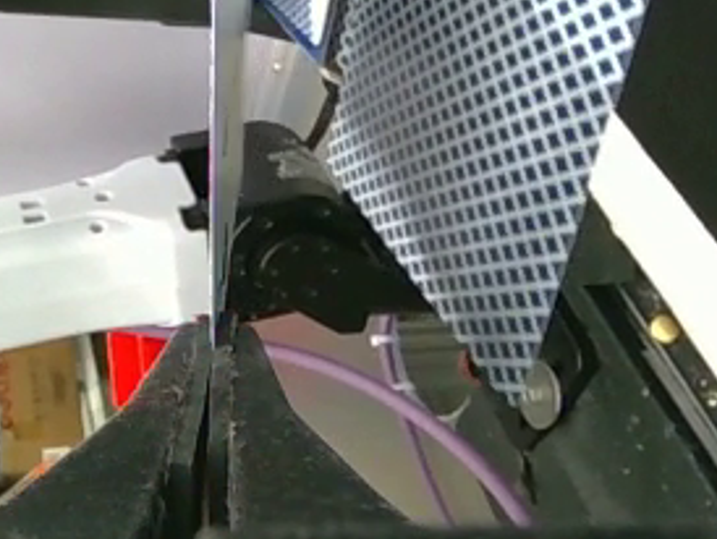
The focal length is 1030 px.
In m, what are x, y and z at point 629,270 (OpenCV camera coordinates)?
(0.107, 0.000, 0.421)

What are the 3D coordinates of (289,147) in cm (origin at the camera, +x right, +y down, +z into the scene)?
(-3.1, -5.4, 45.2)

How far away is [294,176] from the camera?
417mm

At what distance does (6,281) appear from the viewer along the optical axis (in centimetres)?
39.8

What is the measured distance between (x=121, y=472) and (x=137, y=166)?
0.355 metres

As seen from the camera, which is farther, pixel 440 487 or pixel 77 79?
pixel 77 79

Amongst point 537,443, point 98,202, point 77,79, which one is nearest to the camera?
point 98,202

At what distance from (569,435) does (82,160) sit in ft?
1.507

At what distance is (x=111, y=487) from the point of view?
87 millimetres

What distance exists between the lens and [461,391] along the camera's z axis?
525 mm

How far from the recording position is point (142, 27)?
69.8 centimetres

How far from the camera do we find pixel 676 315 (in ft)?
1.286

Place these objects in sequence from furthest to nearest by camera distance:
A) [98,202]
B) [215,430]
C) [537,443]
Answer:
[537,443], [98,202], [215,430]

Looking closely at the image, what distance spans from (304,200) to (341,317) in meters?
0.069

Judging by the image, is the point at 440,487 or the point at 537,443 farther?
the point at 440,487

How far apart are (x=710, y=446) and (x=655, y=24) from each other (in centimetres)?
15.8

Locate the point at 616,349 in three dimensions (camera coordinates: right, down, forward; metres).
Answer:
(0.103, 0.031, 0.428)

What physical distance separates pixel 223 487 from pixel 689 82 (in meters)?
0.331

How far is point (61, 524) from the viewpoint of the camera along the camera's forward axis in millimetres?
78

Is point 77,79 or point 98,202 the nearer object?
point 98,202

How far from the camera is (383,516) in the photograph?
0.082 metres

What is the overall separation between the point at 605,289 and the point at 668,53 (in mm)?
108

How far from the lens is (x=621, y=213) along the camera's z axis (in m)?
0.417
